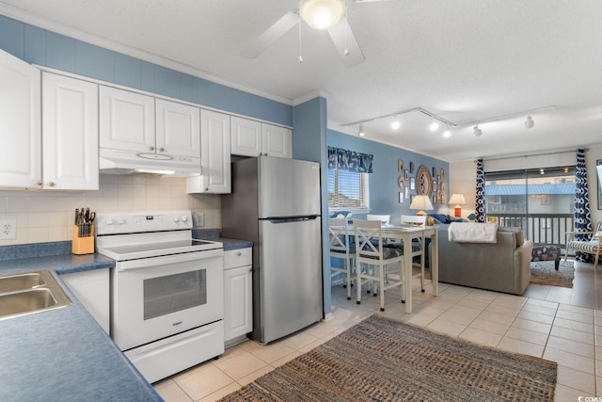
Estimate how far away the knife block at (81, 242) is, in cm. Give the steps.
Edge pixels: (77, 225), (77, 255)
Real size ~ 20.5 cm
Size in pixels = 255 - 225 = 30 px
Focal length ~ 300 px
Distance from the camera = focal length * real size / size in pixels = 300 * 20.5 / 30 = 205.0 cm
